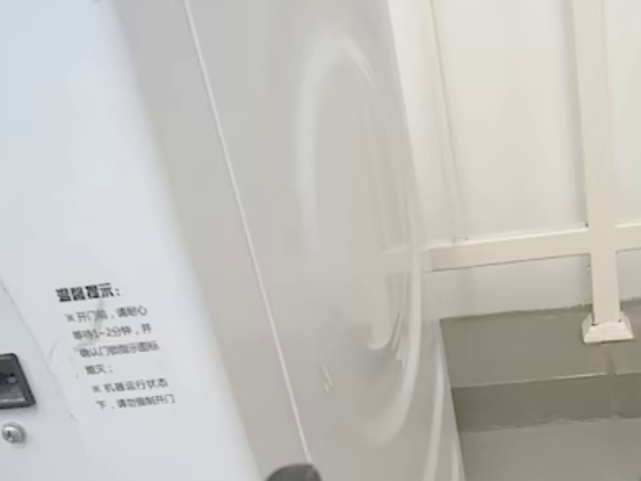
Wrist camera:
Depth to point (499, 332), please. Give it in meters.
1.299

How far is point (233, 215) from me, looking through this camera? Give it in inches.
12.3

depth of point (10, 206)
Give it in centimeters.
28.4

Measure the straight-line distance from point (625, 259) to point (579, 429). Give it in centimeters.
33.9

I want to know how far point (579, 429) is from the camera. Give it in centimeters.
109.0

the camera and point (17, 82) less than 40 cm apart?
Yep.

